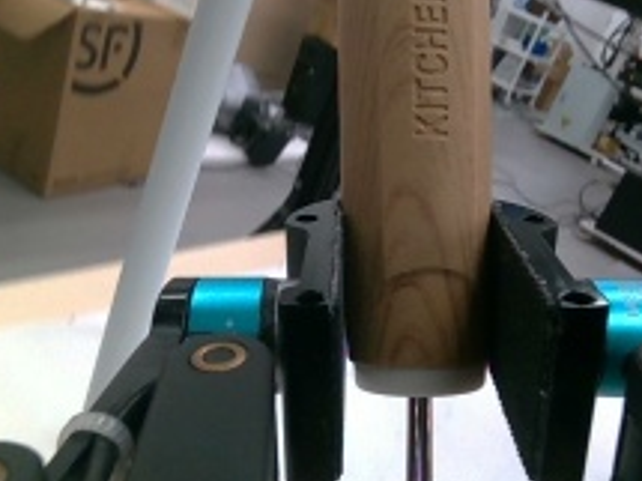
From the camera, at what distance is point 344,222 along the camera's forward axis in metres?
0.107

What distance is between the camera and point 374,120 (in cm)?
9.9

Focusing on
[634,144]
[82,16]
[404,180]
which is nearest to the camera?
[404,180]

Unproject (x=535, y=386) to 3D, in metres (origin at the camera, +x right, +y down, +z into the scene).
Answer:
(0.027, 0.018, 0.081)

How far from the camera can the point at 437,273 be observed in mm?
98

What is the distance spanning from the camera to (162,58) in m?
1.886

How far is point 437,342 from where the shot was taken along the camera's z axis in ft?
0.321

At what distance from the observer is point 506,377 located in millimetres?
92

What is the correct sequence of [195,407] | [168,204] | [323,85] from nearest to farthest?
[195,407] < [168,204] < [323,85]

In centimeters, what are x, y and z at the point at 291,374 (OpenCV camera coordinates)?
(-0.4, 1.7, 8.1)

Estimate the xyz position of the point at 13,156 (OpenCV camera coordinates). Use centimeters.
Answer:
(-84.7, -23.1, 182.4)

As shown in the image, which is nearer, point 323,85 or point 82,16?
point 82,16

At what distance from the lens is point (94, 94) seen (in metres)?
1.740

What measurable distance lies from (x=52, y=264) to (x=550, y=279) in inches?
63.17

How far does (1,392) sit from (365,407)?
0.746ft

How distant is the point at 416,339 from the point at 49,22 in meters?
1.676

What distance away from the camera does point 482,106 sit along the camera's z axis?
101 mm

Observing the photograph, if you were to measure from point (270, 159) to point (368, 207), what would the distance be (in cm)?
250.5

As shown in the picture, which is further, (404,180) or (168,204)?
(168,204)

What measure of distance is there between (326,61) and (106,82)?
1394mm

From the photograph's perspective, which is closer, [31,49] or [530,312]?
[530,312]

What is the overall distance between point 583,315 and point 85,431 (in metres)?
0.056

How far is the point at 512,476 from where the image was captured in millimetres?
441
